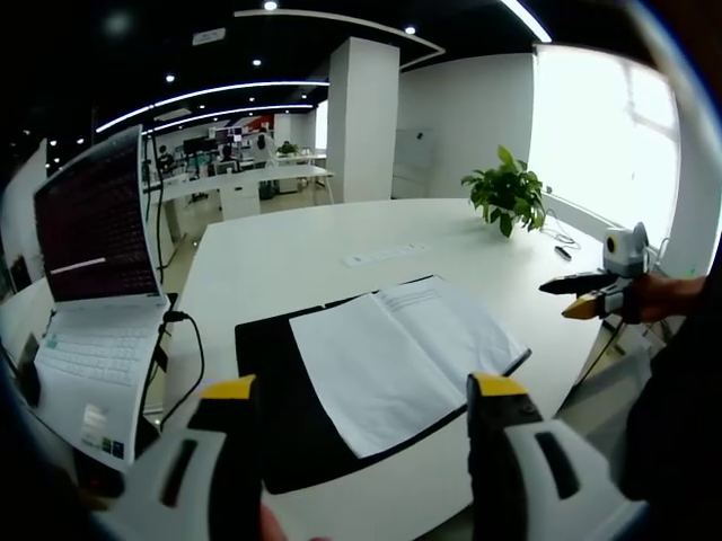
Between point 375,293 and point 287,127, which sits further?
point 287,127

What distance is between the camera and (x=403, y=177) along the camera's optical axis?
357.4 cm

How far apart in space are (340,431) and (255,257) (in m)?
0.551

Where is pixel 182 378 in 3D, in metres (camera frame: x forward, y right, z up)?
(0.281, -0.304, -0.180)

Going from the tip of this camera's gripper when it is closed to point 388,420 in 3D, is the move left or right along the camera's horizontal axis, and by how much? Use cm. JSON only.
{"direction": "right", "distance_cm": 2.9}

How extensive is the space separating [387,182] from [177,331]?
10.213 ft

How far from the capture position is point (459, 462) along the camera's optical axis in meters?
0.209

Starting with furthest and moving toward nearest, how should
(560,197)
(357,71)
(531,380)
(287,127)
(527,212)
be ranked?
1. (287,127)
2. (357,71)
3. (560,197)
4. (527,212)
5. (531,380)

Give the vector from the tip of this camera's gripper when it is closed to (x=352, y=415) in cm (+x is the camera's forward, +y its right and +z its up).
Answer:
(16.1, -1.9, -13.5)

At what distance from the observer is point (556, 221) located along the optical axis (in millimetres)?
1385

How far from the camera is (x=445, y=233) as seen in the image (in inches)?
34.63

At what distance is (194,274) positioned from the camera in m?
0.555

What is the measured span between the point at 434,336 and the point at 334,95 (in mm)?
3228

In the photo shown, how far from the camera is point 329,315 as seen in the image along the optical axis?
45.3 cm

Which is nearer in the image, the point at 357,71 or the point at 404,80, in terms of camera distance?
the point at 357,71

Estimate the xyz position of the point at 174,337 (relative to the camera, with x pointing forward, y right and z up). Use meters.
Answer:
(0.353, -0.383, -0.135)

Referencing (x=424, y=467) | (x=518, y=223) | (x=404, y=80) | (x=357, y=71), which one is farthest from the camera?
(x=404, y=80)

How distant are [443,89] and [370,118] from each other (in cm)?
119.4

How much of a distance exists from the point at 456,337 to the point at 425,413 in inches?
6.50

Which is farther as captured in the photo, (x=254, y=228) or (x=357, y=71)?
(x=357, y=71)

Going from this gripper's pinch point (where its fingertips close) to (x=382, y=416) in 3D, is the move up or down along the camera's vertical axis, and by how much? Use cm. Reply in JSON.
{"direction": "down", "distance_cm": 13.6}

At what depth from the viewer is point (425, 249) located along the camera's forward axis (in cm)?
73.9

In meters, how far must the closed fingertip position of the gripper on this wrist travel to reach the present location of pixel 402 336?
0.300

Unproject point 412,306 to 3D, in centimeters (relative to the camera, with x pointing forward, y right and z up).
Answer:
(47.6, 9.9, -7.2)

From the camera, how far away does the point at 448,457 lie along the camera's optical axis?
0.717 ft

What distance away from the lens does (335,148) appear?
276.3 cm

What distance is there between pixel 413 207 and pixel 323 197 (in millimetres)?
3100
